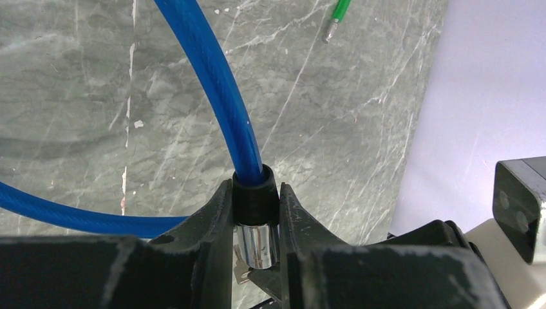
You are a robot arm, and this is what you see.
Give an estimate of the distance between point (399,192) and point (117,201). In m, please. 0.631
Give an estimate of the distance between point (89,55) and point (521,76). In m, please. 0.708
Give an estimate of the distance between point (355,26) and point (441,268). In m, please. 0.414
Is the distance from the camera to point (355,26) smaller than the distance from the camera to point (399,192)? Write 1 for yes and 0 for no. 1
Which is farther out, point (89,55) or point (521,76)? point (521,76)
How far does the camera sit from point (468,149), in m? 0.600
